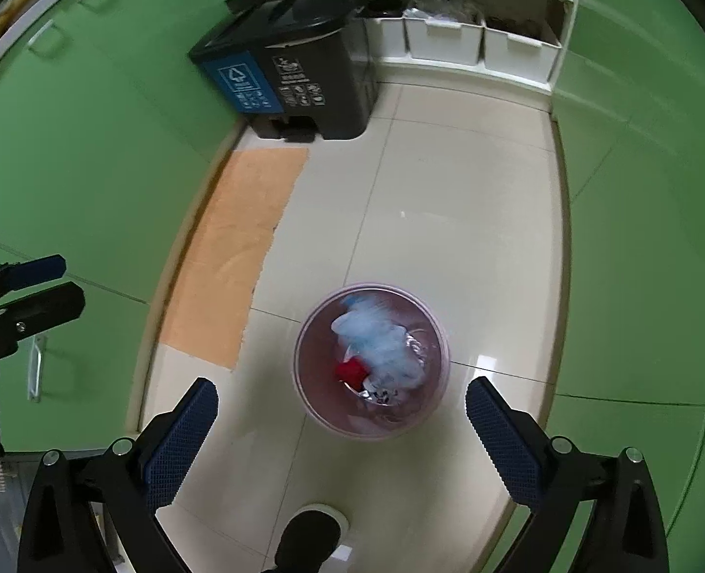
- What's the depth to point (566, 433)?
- 34.0 centimetres
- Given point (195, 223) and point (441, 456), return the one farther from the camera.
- point (195, 223)
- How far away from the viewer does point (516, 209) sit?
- 60.4 centimetres
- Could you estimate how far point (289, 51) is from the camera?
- 46.8 centimetres
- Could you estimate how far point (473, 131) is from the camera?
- 68.4 centimetres
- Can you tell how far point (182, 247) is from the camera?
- 74.2 centimetres
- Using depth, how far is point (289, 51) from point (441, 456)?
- 86.8 centimetres
